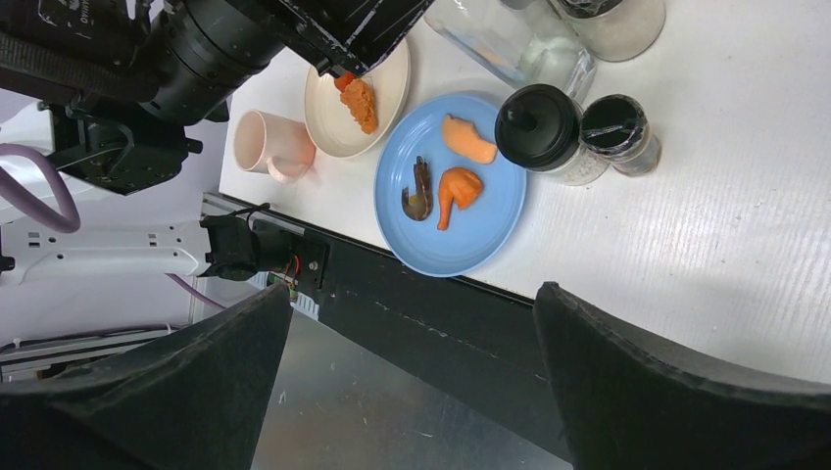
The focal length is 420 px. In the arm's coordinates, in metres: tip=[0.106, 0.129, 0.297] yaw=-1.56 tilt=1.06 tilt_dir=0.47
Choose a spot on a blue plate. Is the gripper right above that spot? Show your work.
Blue plate: at (442, 254)
Where the gripper would land: (616, 263)
Gap right in the picture ≈ -0.184 m
Gap up in the picture ≈ 0.006 m
Picture right, in the arm's axes = (cos(yaw), sin(yaw)) = (cos(-1.56), sin(-1.56)) = (0.011, -1.000)
Picture up, in the arm's axes = (-sin(yaw), cos(yaw)) = (1.000, 0.011)
Move = gap right × picture right + gap up × picture up = -0.184 × (0.011, -1.000) + 0.006 × (1.000, 0.011) = (0.004, 0.184) m
Target = tip + move = (0.106, 0.129) + (0.004, 0.184) = (0.110, 0.313) m
Length of the move = √(0.004² + 0.184²) = 0.184 m
Lined up (within 0.02 m)? 0.184 ≥ 0.02, so no
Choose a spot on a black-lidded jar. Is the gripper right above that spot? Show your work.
Black-lidded jar: at (538, 119)
Where the gripper would land: (616, 263)
Gap right in the picture ≈ -0.027 m
Gap up in the picture ≈ 0.107 m
Picture right, in the arm's axes = (cos(yaw), sin(yaw)) = (cos(-1.56), sin(-1.56)) = (0.011, -1.000)
Picture up, in the arm's axes = (-sin(yaw), cos(yaw)) = (1.000, 0.011)
Move = gap right × picture right + gap up × picture up = -0.027 × (0.011, -1.000) + 0.107 × (1.000, 0.011) = (0.107, 0.028) m
Target = tip + move = (0.106, 0.129) + (0.107, 0.028) = (0.213, 0.157) m
Length of the move = √(0.107² + 0.028²) = 0.111 m
Lined up (within 0.02 m)? 0.111 ≥ 0.02, so no
